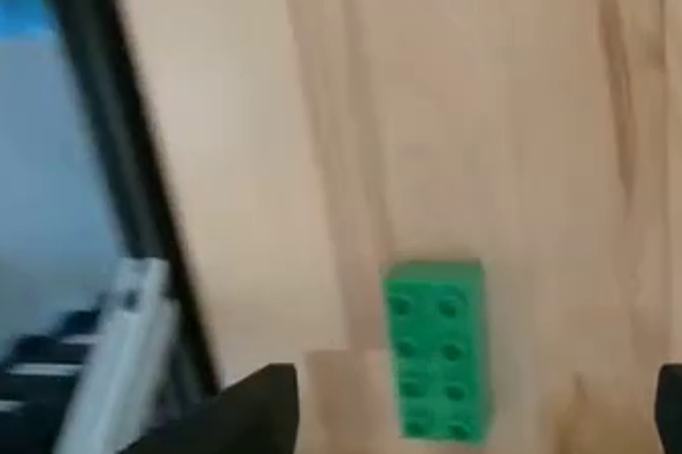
Q: narrower than 4.7 centimetres, the green block near column 434, row 288? Answer in JSON.
A: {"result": true}
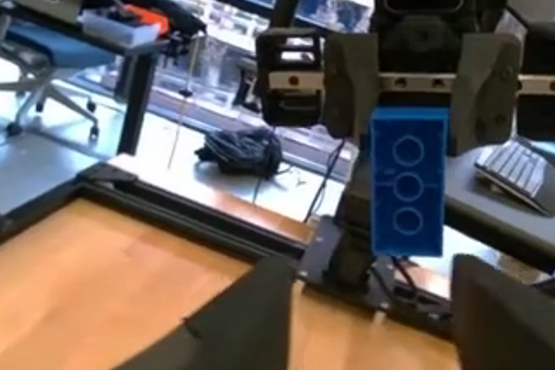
Q: narrower than 7 centimetres, the blue block near column 408, row 130? Answer in JSON.
A: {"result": true}
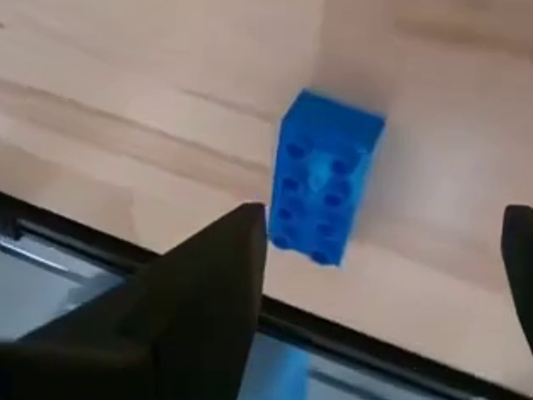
Q: narrower than 2 centimetres, the blue brick near column 330, row 133? Answer in JSON.
A: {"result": false}
